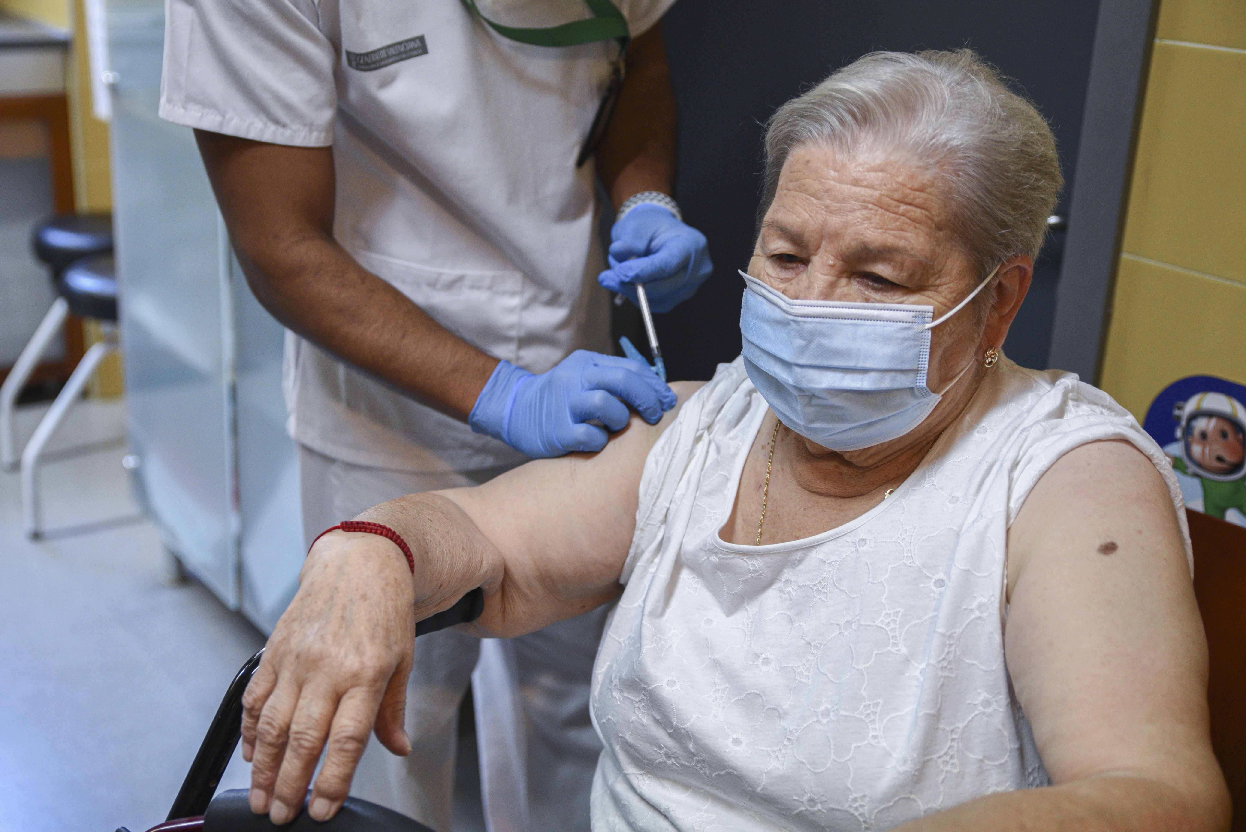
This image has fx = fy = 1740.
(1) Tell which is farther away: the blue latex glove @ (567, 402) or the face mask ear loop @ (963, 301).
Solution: That's the blue latex glove.
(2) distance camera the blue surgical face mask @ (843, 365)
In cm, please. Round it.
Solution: Approximately 120 centimeters.
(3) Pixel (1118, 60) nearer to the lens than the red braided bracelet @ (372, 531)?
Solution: No
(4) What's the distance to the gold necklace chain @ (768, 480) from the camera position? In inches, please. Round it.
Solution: Approximately 52 inches.
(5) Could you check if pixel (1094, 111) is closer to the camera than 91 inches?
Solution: Yes
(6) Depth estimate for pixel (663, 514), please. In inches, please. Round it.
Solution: 52 inches or so.
